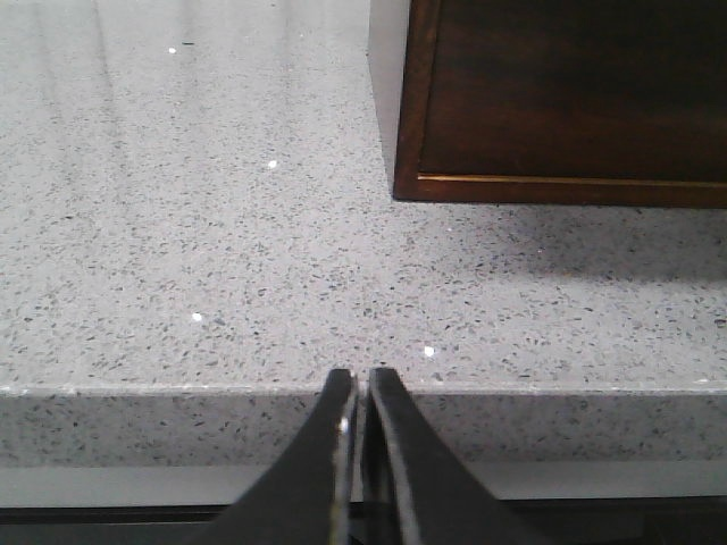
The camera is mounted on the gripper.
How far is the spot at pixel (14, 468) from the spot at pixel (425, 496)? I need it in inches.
roughly 7.1in

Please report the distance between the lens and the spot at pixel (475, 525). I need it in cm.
roughly 6.4cm

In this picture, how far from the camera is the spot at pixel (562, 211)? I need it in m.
roughly 0.282m

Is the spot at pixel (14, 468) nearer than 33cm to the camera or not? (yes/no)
yes

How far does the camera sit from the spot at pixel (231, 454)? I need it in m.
roughly 0.195m

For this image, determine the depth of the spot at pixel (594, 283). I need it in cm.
roughly 23.8cm

